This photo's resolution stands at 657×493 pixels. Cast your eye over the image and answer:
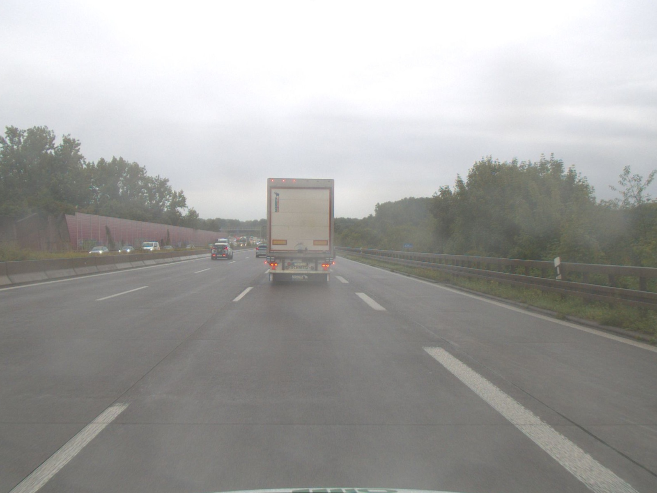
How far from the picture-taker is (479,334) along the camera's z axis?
11.8 m

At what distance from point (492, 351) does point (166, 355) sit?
15.5ft

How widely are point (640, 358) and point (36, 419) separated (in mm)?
7913

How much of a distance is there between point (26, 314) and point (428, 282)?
17.8m

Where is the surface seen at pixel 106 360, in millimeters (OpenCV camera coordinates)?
(-2908, 1426, 8598)

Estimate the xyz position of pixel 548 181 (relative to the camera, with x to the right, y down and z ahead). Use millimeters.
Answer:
(12004, -3371, 36532)

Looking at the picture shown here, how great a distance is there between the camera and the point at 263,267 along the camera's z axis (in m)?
24.5

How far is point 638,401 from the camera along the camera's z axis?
6792mm

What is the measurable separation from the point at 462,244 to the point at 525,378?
1314 inches

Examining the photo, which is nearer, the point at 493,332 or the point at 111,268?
the point at 493,332

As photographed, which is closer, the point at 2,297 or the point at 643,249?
the point at 2,297

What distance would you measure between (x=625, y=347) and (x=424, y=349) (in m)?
3.28

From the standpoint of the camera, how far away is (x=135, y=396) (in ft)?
21.6

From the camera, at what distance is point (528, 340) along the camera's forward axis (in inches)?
434

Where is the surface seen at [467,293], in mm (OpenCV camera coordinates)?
(4551, 1468, 21846)

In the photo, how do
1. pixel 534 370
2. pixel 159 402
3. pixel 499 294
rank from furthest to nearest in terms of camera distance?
pixel 499 294, pixel 534 370, pixel 159 402

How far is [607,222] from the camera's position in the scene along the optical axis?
32.4 metres

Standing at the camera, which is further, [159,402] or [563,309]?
[563,309]

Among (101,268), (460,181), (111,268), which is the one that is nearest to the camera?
(101,268)

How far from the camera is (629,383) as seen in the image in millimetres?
7658

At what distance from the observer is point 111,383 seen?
23.9 ft

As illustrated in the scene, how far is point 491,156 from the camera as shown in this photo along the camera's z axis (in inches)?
1790

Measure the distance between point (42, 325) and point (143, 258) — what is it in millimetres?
32770
